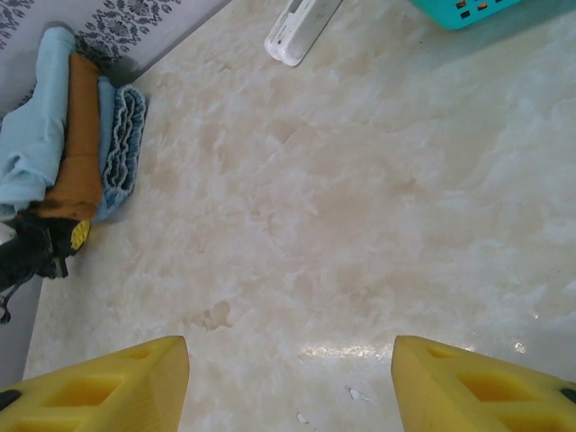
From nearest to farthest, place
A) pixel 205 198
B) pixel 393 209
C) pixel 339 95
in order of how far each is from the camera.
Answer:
pixel 393 209, pixel 339 95, pixel 205 198

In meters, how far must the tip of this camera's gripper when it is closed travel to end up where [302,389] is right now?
0.202

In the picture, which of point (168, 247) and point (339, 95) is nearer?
point (339, 95)

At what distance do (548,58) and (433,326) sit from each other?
7.26 inches

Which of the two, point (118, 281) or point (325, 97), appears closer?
point (325, 97)

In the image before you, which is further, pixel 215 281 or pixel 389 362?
pixel 215 281

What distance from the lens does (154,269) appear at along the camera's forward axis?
0.443 m

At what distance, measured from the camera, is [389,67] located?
296 mm

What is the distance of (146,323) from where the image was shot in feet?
1.392

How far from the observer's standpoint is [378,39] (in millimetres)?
311

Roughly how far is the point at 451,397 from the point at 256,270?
10.88 inches

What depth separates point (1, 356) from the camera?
2.185 feet

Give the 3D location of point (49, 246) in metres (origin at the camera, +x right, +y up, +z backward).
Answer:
(-0.343, -0.038, -0.505)

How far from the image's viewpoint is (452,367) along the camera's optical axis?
7.2 centimetres

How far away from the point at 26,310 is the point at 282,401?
26.77 inches

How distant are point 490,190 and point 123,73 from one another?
638 mm

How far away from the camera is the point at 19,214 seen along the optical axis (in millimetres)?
502

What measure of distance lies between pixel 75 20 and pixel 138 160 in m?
0.231

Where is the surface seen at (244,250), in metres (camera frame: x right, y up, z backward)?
(-0.043, -0.030, -0.350)

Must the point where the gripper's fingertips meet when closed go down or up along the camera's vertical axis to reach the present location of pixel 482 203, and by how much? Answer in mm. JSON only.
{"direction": "up", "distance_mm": 46}

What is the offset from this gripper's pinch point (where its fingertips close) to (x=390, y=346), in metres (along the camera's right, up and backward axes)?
(0.068, -0.050, -0.146)

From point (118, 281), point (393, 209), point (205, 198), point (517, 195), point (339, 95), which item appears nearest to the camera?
point (517, 195)

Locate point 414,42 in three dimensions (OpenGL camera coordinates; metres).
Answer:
(0.103, 0.145, -0.286)

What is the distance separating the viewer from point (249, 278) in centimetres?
33.5

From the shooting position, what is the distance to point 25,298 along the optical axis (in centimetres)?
71.2

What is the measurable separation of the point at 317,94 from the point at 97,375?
0.317 m

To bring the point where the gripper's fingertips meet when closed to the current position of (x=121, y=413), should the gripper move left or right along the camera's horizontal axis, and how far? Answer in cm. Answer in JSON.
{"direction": "left", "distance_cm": 2.9}
